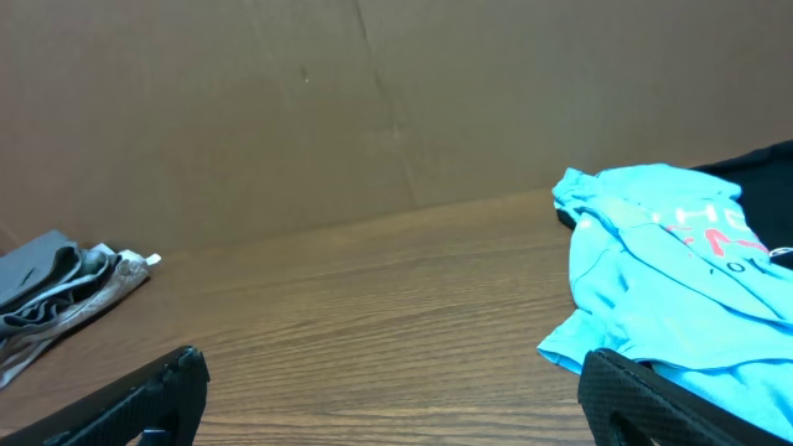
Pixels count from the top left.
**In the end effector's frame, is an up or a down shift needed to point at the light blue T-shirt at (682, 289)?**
down

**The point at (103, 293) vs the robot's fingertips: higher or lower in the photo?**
higher

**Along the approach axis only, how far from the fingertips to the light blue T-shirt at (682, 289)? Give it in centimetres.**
approx. 17.4 cm

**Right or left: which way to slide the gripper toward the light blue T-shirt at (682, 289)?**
right

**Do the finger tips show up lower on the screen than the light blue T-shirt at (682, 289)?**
yes

